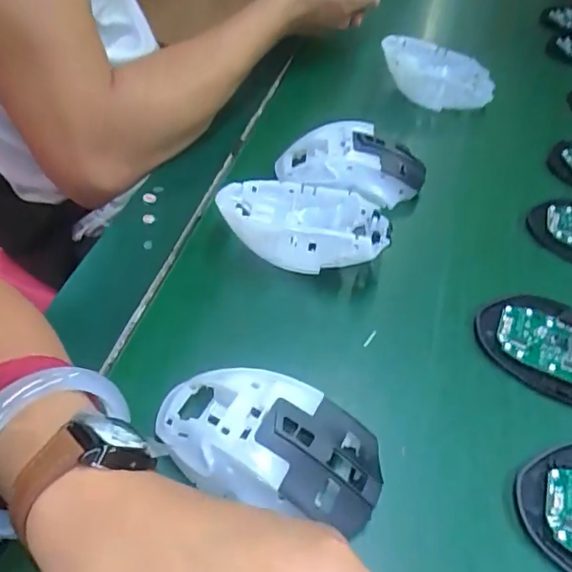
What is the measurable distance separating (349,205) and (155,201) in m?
0.14

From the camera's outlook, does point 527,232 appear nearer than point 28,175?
Yes

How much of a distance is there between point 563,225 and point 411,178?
119mm

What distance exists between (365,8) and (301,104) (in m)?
0.11

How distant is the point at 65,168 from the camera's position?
1.254 ft

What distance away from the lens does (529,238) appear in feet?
1.32

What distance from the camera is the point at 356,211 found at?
0.37 m

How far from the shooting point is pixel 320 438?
251mm

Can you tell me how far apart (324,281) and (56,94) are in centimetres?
21.6

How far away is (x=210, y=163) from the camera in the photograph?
42.6 centimetres

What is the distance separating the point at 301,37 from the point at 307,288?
29.9 centimetres

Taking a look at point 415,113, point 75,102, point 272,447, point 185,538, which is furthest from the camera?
point 415,113

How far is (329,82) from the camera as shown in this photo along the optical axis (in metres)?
0.54

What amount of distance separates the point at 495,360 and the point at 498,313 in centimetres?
3.5

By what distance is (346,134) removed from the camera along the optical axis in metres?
0.41

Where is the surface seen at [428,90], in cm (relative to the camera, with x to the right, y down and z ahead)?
(13.6, -18.6, 50.2)

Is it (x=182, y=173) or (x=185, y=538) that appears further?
(x=182, y=173)

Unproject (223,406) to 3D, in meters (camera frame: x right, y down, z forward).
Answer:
(-0.031, 0.061, 0.265)

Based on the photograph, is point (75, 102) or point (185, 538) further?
point (75, 102)

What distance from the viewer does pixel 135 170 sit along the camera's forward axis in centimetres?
40.1

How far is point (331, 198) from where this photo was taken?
38.0 centimetres

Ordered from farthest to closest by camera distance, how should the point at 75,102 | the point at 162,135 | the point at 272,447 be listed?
the point at 162,135, the point at 75,102, the point at 272,447

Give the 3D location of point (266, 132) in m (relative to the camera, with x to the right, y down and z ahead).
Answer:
(-0.020, -0.162, 0.557)
